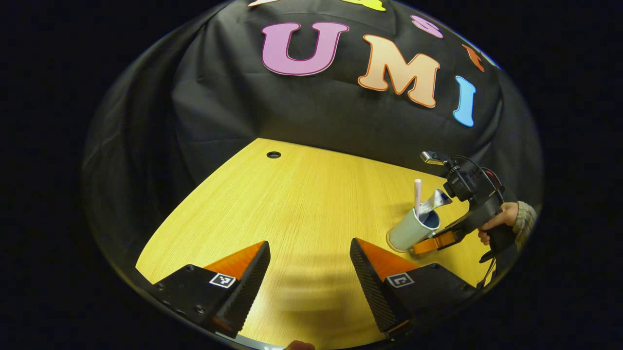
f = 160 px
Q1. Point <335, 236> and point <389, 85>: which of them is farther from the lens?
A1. point <389, 85>

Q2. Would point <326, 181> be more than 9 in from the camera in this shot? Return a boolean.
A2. True

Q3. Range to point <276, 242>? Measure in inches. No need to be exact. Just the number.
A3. 11

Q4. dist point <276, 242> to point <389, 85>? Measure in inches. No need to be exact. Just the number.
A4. 26

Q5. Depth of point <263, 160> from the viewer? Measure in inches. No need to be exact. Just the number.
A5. 20

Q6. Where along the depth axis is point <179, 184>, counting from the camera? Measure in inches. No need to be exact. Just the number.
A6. 25

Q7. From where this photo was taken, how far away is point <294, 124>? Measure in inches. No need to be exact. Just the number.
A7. 23

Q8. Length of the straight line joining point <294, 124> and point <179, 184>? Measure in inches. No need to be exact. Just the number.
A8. 29

